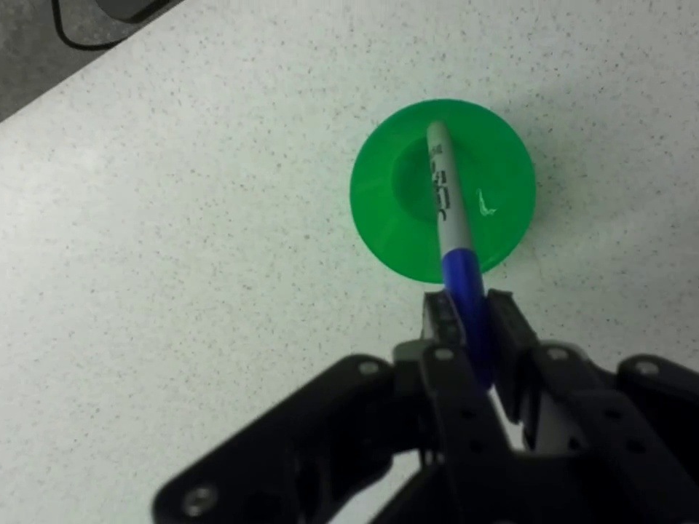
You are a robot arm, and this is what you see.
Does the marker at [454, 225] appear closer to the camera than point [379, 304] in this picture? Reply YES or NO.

YES

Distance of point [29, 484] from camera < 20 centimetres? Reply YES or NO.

NO

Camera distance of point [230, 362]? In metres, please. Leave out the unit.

0.345

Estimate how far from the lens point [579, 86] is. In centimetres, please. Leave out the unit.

27.9

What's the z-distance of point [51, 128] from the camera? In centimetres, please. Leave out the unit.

32.4

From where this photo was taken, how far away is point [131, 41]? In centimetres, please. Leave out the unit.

30.6

